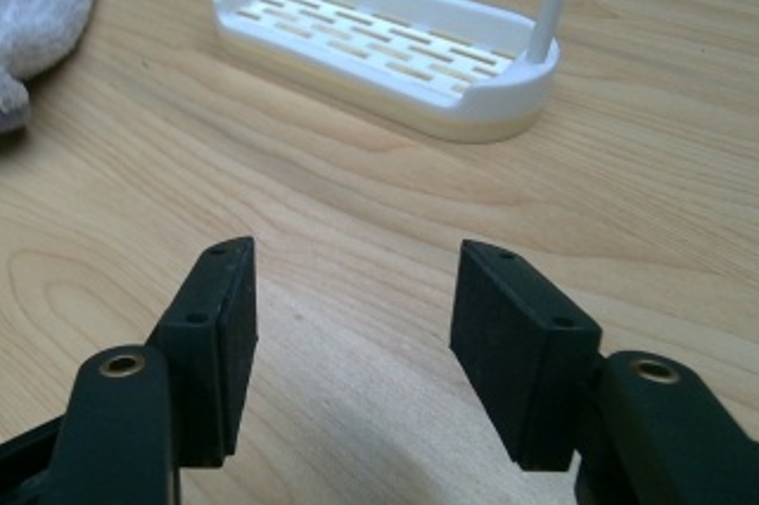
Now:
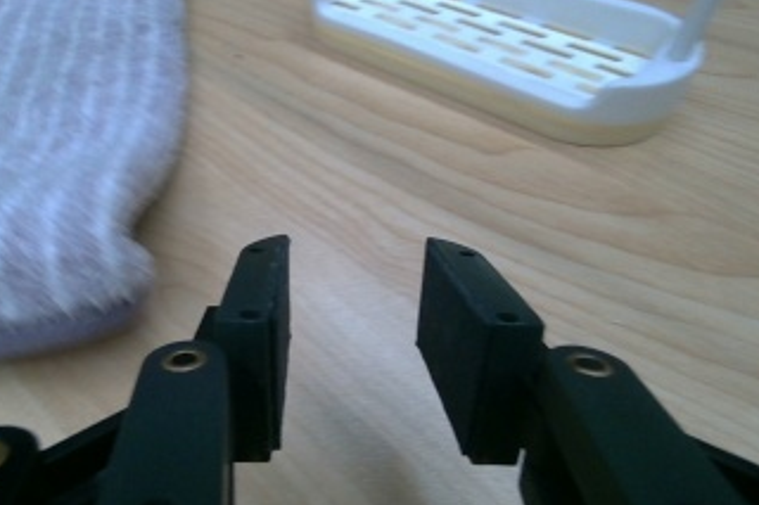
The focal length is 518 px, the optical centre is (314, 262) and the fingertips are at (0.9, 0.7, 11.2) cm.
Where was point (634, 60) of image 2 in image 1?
[505, 63]
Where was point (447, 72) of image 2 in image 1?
[336, 76]
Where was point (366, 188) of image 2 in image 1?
[254, 186]
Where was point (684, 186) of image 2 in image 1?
[545, 176]
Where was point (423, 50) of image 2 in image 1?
[316, 57]
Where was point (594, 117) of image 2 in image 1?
[464, 115]
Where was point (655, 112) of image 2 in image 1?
[521, 110]
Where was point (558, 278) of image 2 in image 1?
[423, 263]
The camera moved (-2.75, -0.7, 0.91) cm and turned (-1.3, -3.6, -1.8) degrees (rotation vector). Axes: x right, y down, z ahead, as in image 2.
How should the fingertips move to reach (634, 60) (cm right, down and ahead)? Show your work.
Same point in image 1: (505, 63)
Lens distortion: small
With the camera's turn undone = (505, 63) rotated by (1.3, 3.6, 1.8) degrees = (551, 51)
Shift in x = 551 - 634 = -83 px
Pixels from centre = 551 - 314 = 237 px
Depth = (focal length · move right - pixels from centre · move ahead) / shift = (518 · (-2.75) - 237 · 0.91) / (-83) = (-1424.5 - 215.67) / (-83) = -1640.17 / (-83) = 19.8 cm
Right of the camera ≈ 12.4 cm
Down from the camera ≈ -7.8 cm
Offset = (right, down, depth) - fingertips = (12.4, -7.8, 19.8) - (0.9, 0.7, 11.2) = (11.5, -8.5, 8.6) cm
Between the fingers? no
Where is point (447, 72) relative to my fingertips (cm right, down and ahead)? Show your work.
Same point in image 1: (336, 76)
Lens distortion: small
With the camera's turn undone = (336, 76) rotated by (1.3, 3.6, 1.8) degrees = (375, 63)
Shift in x = 375 - 447 = -72 px
Pixels from centre = 375 - 314 = 61 px
Depth = (focal length · move right - pixels from centre · move ahead) / shift = (518 · (-2.75) - 61 · 0.91) / (-72) = (-1424.5 - 55.51) / (-72) = -1480.01 / (-72) = 20.6 cm
Right of the camera = (x - centre x) · depth / focal length = (447 - 314) · 20.6 / 518 = 5.3 cm
Down from the camera = (y - centre y) · depth / focal length = (72 - 262) · 20.6 / 518 = -7.6 cm
Offset = (right, down, depth) - fingertips = (5.3, -7.6, 20.6) - (0.9, 0.7, 11.2) = (4.4, -8.3, 9.4) cm
Between the fingers? no
